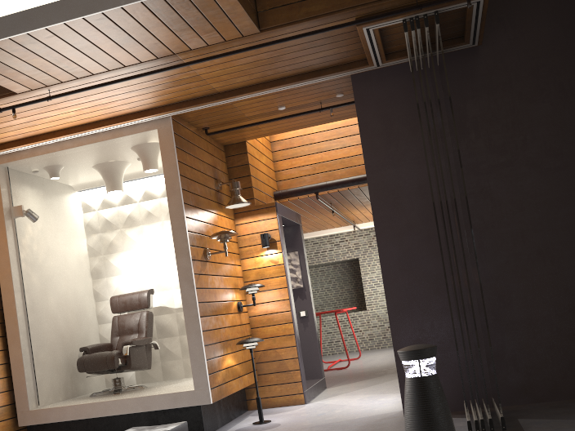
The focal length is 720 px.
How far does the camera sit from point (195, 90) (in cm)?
636

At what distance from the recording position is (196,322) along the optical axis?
6.54 meters

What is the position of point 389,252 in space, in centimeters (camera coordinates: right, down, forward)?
(89, 33, 638)

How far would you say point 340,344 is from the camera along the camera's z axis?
620 inches

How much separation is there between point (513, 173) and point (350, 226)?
808cm

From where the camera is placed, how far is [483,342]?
6140mm

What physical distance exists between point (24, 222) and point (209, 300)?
2167 millimetres

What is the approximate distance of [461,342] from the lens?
5.95 metres

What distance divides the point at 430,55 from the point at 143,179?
4212 mm

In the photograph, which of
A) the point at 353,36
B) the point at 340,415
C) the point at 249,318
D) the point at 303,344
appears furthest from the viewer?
the point at 303,344

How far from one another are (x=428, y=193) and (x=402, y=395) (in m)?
1.76

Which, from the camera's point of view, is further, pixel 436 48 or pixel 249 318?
pixel 249 318

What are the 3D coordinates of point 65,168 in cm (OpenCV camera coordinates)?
(-237, -50, 771)

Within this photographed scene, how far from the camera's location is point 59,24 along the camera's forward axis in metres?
4.67

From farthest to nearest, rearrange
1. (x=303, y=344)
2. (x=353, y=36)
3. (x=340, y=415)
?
(x=303, y=344) → (x=340, y=415) → (x=353, y=36)

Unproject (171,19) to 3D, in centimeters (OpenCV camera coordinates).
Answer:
(-77, -129, 488)

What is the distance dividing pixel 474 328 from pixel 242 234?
3.80m

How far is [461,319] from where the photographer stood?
20.3 ft

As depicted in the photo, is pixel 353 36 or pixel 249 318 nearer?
pixel 353 36

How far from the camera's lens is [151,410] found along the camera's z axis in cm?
654

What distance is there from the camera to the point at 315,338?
931cm

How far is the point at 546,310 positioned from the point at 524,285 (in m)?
0.27

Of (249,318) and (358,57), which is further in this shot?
(249,318)
